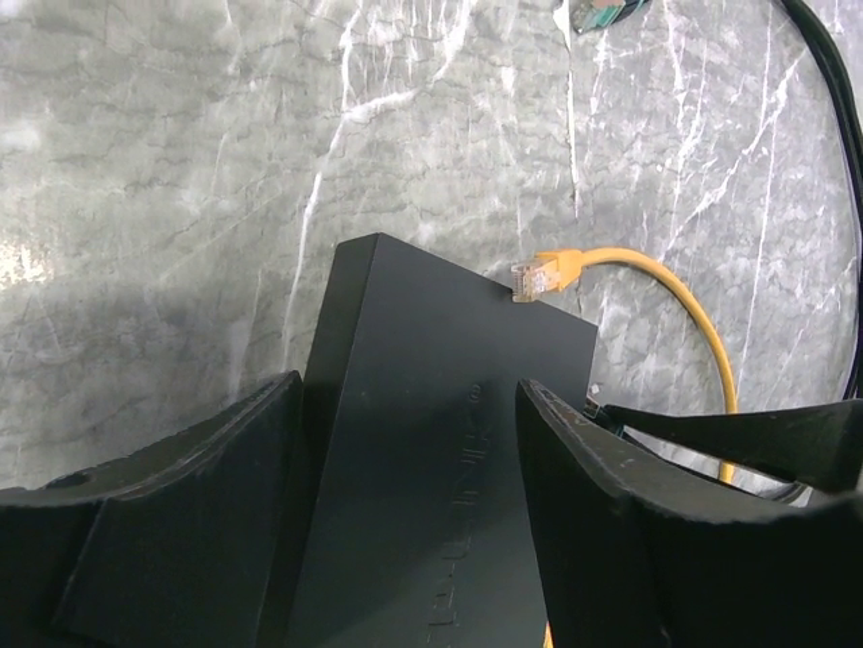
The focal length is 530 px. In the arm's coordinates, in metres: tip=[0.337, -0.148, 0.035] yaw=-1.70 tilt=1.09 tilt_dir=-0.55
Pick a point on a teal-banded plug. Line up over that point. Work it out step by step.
Teal-banded plug: pixel (598, 19)
Going straight down, the gripper lands at: (404, 390)
Error right in the image ≈ 0.111 m
Error up in the image ≈ 0.162 m
Image right, in the arm's axes = (cos(yaw), sin(yaw)) = (cos(-1.70), sin(-1.70)) = (-0.129, -0.992)
Image up, in the arm's axes = (-sin(yaw), cos(yaw)) = (0.992, -0.129)
Move = error right × image right + error up × image up = 0.111 × (-0.129, -0.992) + 0.162 × (0.992, -0.129) = (0.146, -0.131) m
New position = tip + move = (0.337, -0.148) + (0.146, -0.131) = (0.483, -0.279) m
Length of the move = √(0.146² + (-0.131)²) = 0.196 m
Lined up to begin with (within 0.02 m)? 0.196 ≥ 0.02, so no
